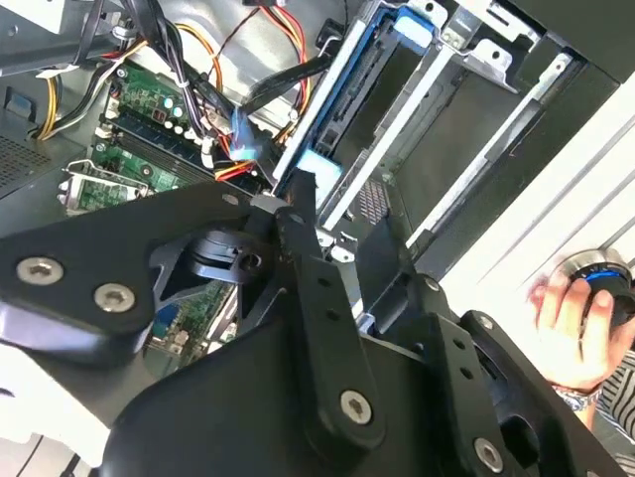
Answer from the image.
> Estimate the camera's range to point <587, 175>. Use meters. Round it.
About 0.36 m
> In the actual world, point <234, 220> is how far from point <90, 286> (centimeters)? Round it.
About 5 cm
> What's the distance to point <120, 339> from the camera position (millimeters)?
About 61 mm
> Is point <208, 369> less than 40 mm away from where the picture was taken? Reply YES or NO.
NO
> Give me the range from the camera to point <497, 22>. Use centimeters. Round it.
About 15 cm
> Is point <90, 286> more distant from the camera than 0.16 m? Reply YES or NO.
NO
